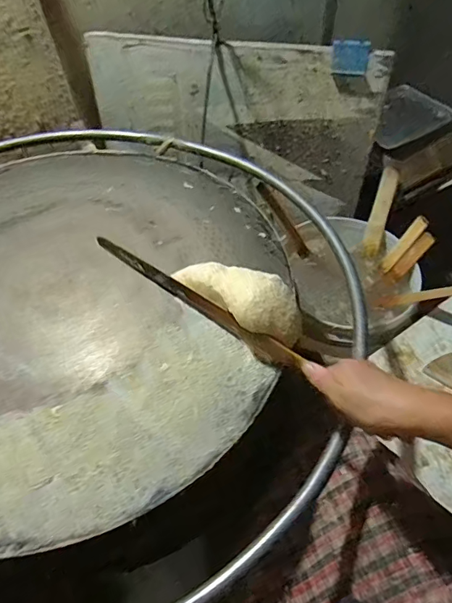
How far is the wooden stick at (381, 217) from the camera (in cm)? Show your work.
Edges: (391, 165), (369, 258)
Real span ≈ 19.4 cm
Span in pixels = √((391 − 369)² + (258 − 165)²) = 96 px
Focal length ≈ 440 px
Distance from the camera = focal length × real span / span in pixels = 440 × 19.4 / 96 = 88.9 cm
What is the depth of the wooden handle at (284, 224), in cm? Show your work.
Edges: (259, 182), (307, 257)
Real span ≈ 18.0 cm
Span in pixels = √((307 − 259)² + (257 − 182)²) = 89 px
Distance from the camera = focal length × real span / span in pixels = 440 × 18.0 / 89 = 89.0 cm
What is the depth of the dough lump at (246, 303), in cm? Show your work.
Edges: (188, 266), (296, 342)
Real span ≈ 15.9 cm
Span in pixels = √((296 − 188)² + (342 − 266)²) = 132 px
Distance from the camera = focal length × real span / span in pixels = 440 × 15.9 / 132 = 53.0 cm
